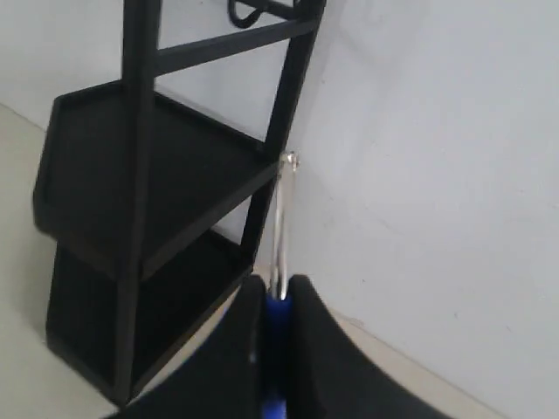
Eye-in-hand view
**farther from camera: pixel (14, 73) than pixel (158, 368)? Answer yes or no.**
Yes

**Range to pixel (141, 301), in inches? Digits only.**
18.8

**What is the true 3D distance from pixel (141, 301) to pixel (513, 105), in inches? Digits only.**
16.2

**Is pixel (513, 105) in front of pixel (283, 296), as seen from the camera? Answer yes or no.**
No

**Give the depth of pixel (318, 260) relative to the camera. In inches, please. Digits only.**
20.7

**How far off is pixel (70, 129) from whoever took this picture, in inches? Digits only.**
16.7

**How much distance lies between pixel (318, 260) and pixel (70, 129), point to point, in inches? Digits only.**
12.1

